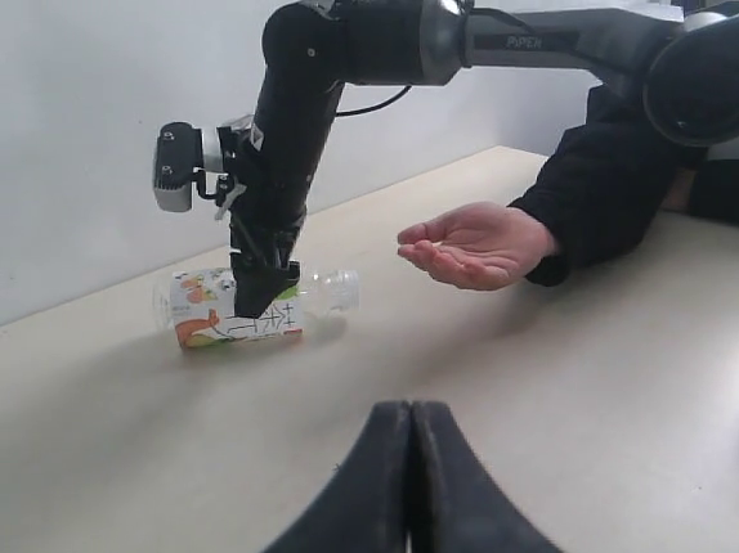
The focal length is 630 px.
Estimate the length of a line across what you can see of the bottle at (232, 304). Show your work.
Real size ≈ 21.1 cm
Edge pixels: (154, 313), (358, 292)
Apparent size = √((358 - 154)² + (313 - 292)²) = 205 px
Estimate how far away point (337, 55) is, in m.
0.410
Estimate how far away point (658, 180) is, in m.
0.722
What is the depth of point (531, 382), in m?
0.527
